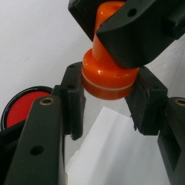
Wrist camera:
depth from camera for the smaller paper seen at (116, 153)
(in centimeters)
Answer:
15.4
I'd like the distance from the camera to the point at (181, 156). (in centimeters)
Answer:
6.3
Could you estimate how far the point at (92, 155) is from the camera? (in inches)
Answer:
6.1
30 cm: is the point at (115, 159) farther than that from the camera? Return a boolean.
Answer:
false
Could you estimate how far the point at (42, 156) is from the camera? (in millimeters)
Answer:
50
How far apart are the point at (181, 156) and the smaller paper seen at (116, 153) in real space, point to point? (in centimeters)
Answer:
9.7
